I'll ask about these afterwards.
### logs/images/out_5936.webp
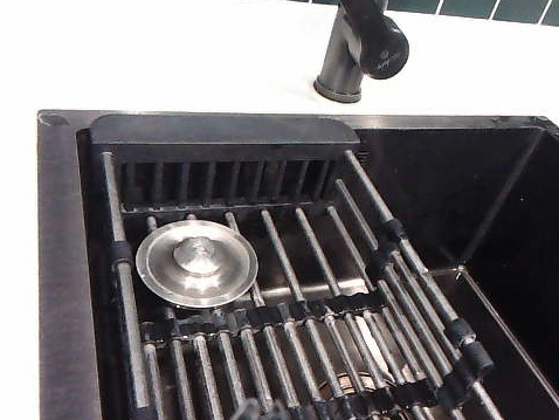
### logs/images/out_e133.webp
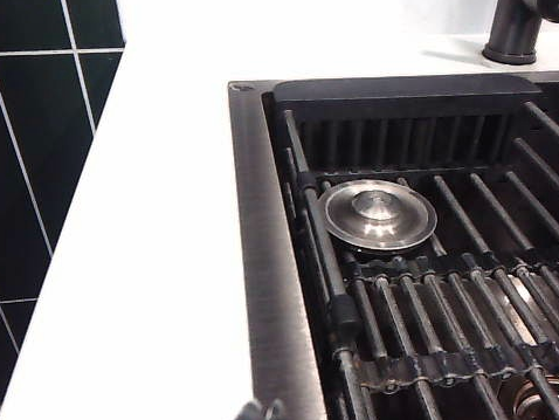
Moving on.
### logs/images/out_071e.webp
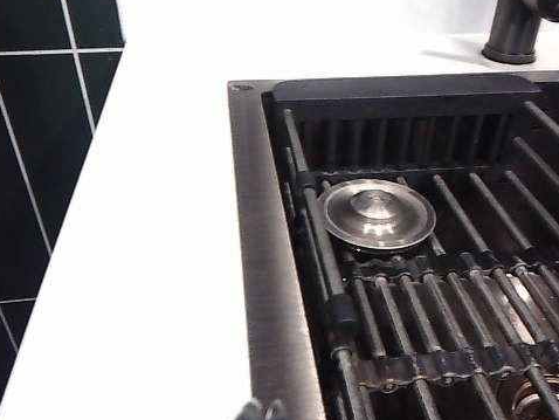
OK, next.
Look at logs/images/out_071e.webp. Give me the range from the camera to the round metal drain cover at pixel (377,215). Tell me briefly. About 364 mm.
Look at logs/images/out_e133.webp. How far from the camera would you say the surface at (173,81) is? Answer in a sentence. The camera is 429 mm from the surface at (173,81).
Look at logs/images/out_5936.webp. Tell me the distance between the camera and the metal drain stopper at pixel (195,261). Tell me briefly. About 382 mm from the camera.
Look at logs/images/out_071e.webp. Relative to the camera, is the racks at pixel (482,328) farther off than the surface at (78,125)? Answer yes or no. no
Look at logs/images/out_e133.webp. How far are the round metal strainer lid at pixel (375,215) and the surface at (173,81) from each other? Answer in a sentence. That's roughly 195 mm.
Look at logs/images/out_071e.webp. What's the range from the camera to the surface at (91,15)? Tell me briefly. Looks like 493 mm.
